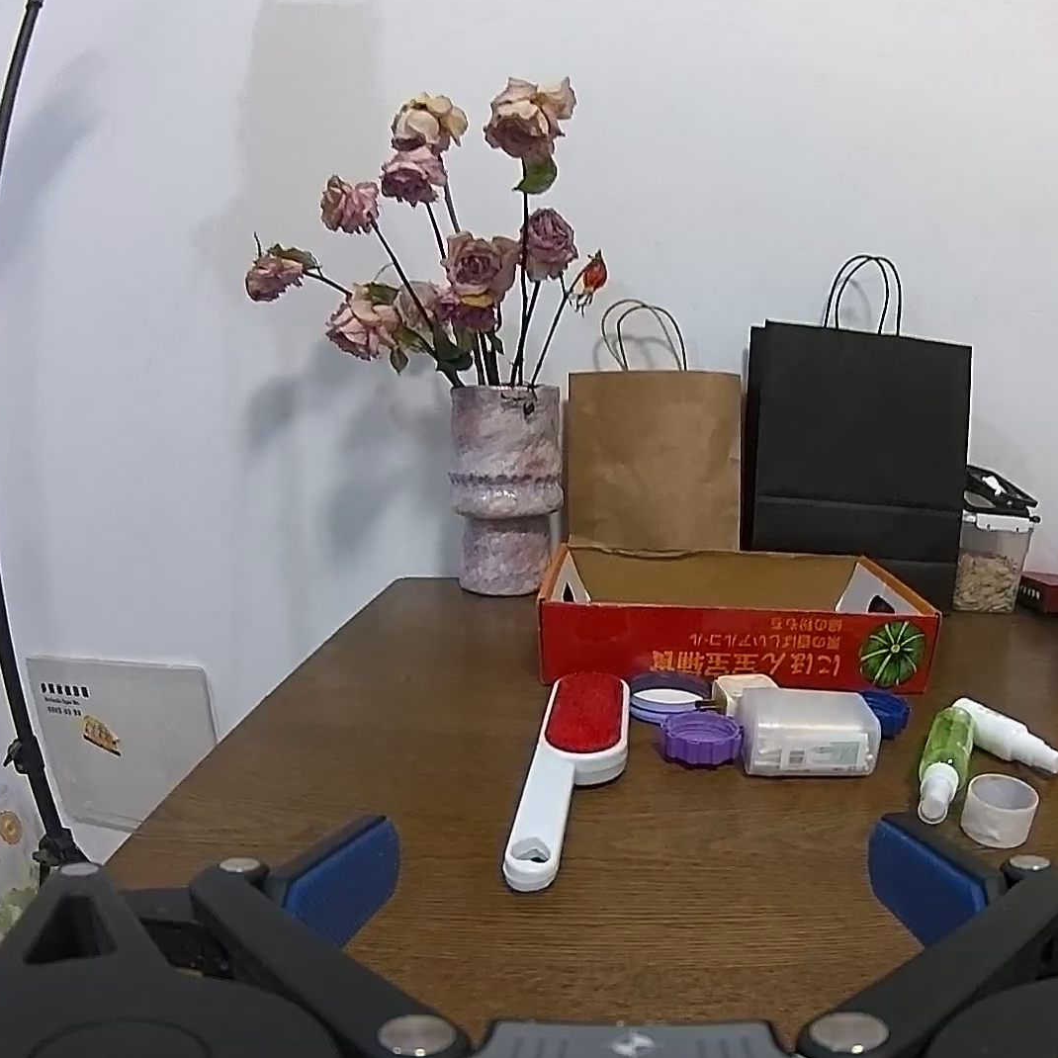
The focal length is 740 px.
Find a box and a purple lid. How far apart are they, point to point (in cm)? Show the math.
Box: pixel (796, 618), depth ≈ 57.3 cm
Purple lid: pixel (702, 739), depth ≈ 46.2 cm
Gap across the image ≈ 11.6 cm
Depth gap = 57.3 − 46.2 = 11.1 cm
Total distance = √(gap across the image² + depth gap²) = √(11.6² + 11.1²) = 16.1 cm
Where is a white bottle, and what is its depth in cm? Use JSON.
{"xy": [999, 735], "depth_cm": 47.8}
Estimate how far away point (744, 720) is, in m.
0.476
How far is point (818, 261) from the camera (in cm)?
82.6
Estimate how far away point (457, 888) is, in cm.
34.4
